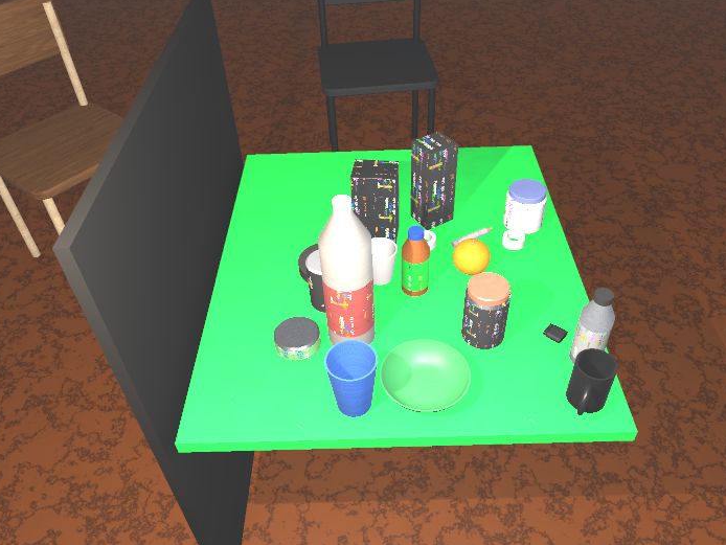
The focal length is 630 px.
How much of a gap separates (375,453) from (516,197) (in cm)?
81.1

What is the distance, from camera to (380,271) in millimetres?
1251

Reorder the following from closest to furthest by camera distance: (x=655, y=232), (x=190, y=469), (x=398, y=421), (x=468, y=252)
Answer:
1. (x=398, y=421)
2. (x=190, y=469)
3. (x=468, y=252)
4. (x=655, y=232)

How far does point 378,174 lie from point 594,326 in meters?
0.51

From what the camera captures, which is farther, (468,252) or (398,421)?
(468,252)

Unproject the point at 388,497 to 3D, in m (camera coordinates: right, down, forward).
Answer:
(0.066, 0.579, 1.618)

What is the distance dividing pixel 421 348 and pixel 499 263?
0.31 m

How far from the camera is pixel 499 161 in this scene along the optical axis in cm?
160.0

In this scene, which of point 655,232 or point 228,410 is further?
point 655,232

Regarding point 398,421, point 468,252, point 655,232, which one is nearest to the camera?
point 398,421

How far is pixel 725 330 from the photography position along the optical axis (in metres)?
1.98

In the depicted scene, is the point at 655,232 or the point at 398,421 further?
the point at 655,232

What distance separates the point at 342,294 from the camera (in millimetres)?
1057

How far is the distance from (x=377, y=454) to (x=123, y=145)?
1.12 m

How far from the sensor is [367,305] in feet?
3.60

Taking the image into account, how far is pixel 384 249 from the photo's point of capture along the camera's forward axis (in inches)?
50.72

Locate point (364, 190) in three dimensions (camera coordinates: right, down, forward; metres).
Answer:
(0.003, -0.166, 1.281)

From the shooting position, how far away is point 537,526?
60.83 inches

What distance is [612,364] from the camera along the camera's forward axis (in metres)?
1.01

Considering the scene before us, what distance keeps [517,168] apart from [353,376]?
2.548 ft

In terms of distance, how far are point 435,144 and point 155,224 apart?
23.27 inches

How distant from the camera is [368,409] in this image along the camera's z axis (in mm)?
1058

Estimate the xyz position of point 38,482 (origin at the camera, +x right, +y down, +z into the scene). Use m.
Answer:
(-0.867, 0.562, 1.692)
